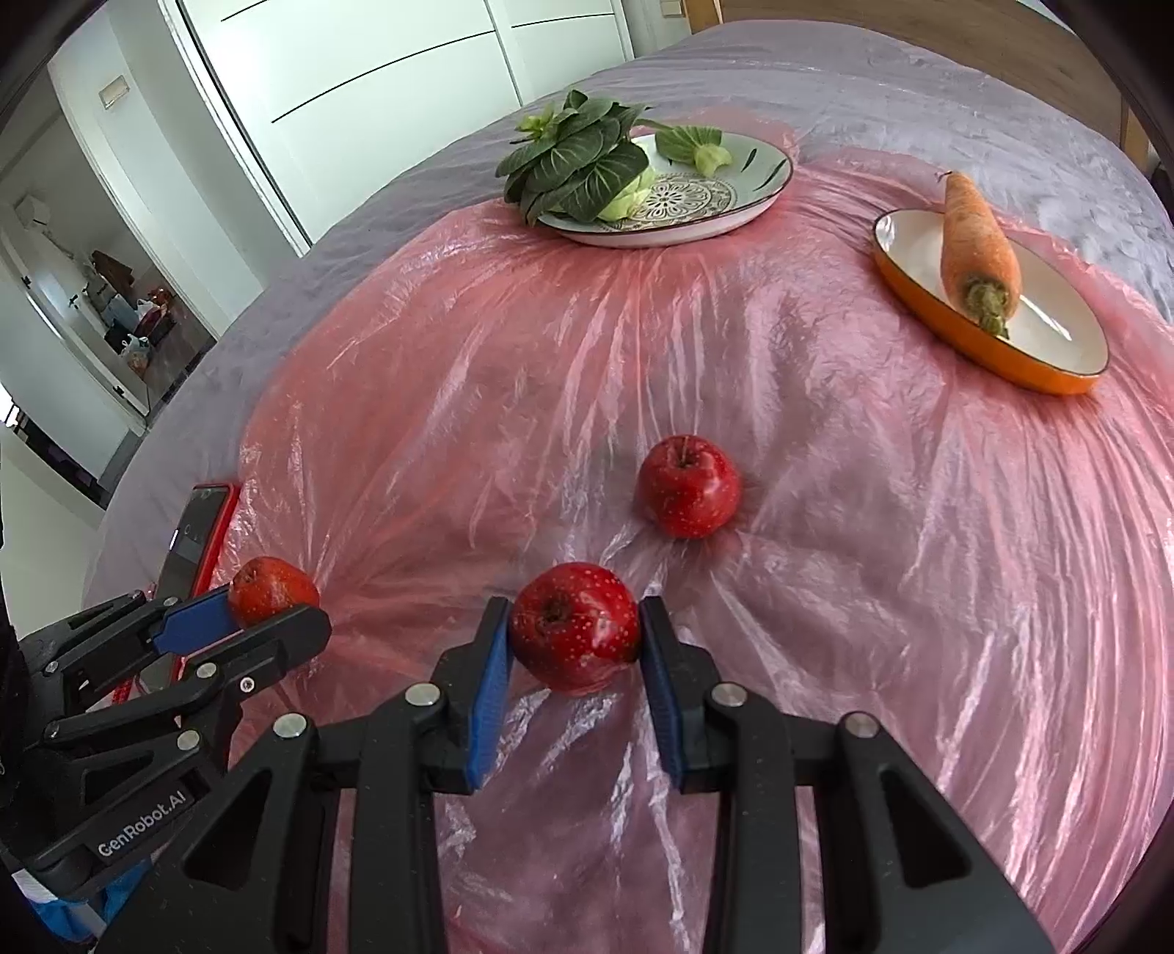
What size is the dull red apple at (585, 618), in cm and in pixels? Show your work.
Actual span ~ 3.1 cm
Opposite edges: (526, 668), (624, 586)
Apparent span = sqrt((624 - 526)**2 + (668 - 586)**2) = 128 px
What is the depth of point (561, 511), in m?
0.154
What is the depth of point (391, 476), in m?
0.176
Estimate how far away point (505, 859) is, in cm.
10.1
